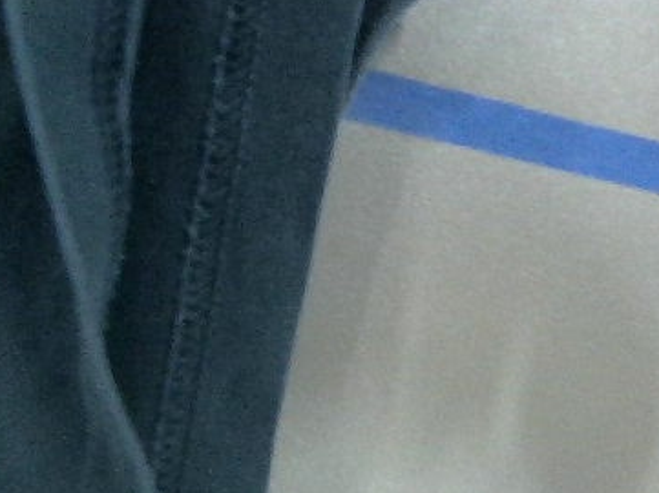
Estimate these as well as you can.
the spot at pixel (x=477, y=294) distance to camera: 16.1 centimeters.
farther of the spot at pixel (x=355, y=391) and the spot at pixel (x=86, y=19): The spot at pixel (x=355, y=391).
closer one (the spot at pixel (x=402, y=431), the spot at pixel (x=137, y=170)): The spot at pixel (x=137, y=170).
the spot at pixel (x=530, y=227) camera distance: 16.1 centimeters.
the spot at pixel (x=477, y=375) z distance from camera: 16.2 centimeters.
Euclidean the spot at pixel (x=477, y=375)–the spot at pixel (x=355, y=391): 2.4 centimeters.
